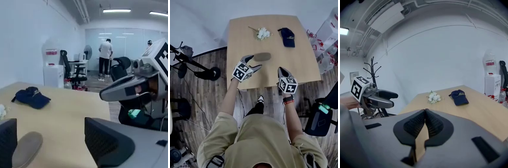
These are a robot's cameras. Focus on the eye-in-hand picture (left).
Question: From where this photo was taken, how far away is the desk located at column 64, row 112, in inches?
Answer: I'd estimate 21.4 in.

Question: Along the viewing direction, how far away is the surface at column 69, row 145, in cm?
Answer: Approximately 33.7 cm.

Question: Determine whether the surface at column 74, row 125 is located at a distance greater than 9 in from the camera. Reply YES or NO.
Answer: YES

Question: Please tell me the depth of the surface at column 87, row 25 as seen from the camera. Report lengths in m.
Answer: The surface at column 87, row 25 sits about 5.068 m away.

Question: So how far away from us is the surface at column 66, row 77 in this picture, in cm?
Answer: It's roughly 251.7 cm from the lens.

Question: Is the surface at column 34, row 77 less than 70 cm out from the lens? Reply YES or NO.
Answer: NO

